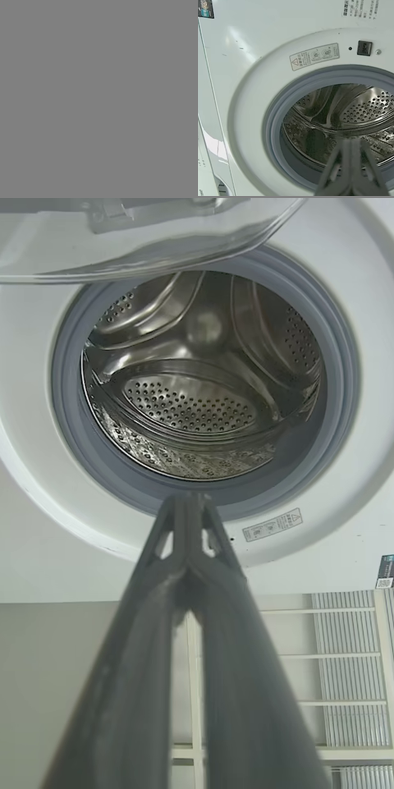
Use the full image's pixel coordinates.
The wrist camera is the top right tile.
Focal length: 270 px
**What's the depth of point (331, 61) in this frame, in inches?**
Looks like 17.5 inches.

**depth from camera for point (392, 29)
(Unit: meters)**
It's 0.380 meters away.

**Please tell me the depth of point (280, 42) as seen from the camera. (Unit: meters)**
Its depth is about 0.423 meters.

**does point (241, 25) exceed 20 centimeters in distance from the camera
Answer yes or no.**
Yes.

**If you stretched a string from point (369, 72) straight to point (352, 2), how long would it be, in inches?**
The distance is about 4.6 inches.

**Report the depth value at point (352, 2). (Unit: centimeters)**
About 37.4 centimeters.

